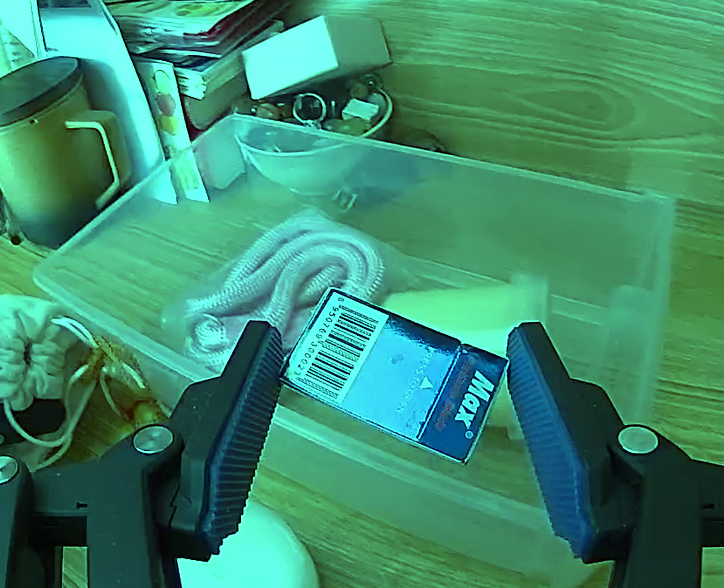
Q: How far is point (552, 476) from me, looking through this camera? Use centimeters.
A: It's 8.5 cm away.
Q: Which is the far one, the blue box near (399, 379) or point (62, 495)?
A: My answer is the blue box near (399, 379).
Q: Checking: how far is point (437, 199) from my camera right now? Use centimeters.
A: Its depth is about 27.9 cm.
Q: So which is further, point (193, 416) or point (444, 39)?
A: The farther one is point (444, 39).
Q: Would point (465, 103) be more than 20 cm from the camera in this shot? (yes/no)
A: yes
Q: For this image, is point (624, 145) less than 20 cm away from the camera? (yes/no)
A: no
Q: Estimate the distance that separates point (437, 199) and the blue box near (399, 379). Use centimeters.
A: Best guess: 17.6 cm.
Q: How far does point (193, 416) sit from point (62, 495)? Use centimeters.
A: ~2.8 cm
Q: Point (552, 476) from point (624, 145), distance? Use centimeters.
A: That's roughly 30.7 cm.
